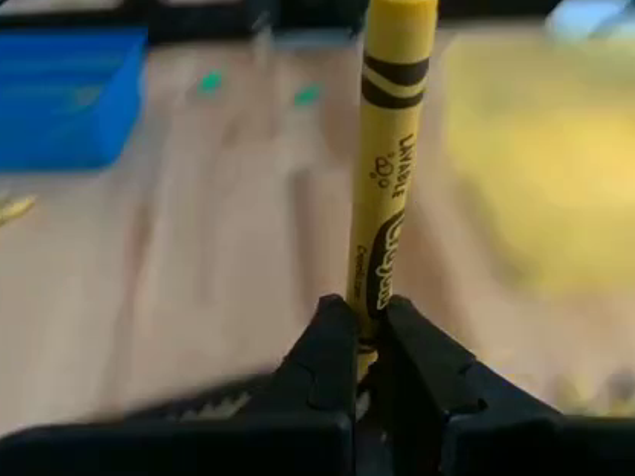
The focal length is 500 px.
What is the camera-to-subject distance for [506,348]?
0.251m

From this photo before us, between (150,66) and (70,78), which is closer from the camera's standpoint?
(70,78)

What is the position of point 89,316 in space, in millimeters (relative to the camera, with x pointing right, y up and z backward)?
(-124, -43, -272)

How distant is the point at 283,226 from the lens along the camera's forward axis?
12.50 inches

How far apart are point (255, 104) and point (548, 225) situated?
251 mm

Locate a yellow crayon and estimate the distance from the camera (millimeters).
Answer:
(388, 142), 72 millimeters

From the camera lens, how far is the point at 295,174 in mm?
355

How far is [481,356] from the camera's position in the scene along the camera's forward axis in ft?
0.815

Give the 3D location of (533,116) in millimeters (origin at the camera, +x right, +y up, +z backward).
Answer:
(177, 99, -399)

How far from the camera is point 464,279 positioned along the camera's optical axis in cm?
28.3

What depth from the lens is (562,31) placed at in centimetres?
45.0

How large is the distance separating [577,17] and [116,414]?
0.505m

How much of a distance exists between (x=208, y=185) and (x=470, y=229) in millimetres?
180

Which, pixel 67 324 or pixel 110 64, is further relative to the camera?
pixel 110 64

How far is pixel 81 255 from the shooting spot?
305mm

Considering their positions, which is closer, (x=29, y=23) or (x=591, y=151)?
(x=591, y=151)

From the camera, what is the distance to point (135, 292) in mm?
284

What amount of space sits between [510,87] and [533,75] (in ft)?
0.111
